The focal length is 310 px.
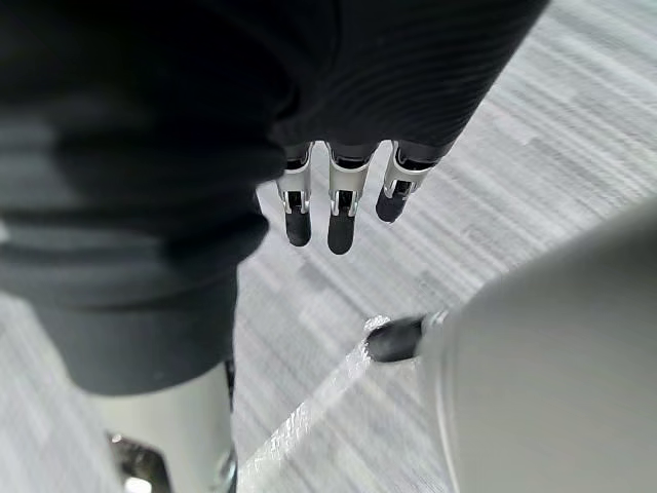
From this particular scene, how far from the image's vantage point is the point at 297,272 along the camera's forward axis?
0.573 metres

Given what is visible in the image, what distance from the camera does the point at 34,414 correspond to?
0.634 m

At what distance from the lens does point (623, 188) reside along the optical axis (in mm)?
498

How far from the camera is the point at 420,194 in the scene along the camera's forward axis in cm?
55.4

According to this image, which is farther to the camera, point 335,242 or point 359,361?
point 359,361

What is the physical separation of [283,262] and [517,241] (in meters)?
0.402

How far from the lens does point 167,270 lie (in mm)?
48

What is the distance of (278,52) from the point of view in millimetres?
43

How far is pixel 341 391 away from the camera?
1.687 feet

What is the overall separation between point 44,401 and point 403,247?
79.2 centimetres

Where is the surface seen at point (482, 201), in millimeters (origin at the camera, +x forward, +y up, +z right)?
(531, 96, 281)

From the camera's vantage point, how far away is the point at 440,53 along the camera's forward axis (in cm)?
5.5

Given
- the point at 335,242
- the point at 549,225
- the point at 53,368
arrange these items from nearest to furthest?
the point at 335,242, the point at 549,225, the point at 53,368

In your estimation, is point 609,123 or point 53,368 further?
point 53,368

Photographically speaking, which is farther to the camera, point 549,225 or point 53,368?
point 53,368

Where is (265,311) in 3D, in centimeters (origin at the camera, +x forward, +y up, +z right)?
(57.1, -10.0, -10.1)

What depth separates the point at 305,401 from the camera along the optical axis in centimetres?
52.3

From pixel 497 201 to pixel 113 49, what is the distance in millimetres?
597

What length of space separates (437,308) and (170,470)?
0.509 meters

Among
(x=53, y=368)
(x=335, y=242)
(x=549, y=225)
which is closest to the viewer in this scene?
(x=335, y=242)

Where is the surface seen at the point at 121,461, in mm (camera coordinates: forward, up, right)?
(50, -33, -32)

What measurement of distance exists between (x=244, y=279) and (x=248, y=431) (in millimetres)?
266

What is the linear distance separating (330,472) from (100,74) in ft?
1.929
